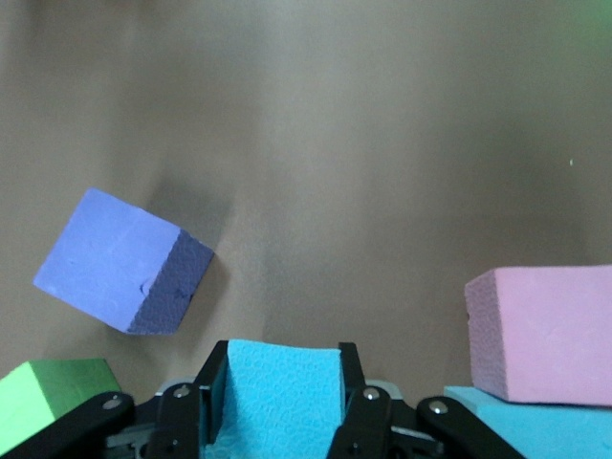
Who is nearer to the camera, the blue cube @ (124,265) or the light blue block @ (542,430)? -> In the comparison between the blue cube @ (124,265) and the light blue block @ (542,430), the closer to the camera is the light blue block.
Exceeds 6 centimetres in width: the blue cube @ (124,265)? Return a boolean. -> True
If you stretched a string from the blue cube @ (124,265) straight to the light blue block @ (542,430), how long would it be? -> The Euclidean distance from the blue cube @ (124,265) to the light blue block @ (542,430) measures 20.6 centimetres.
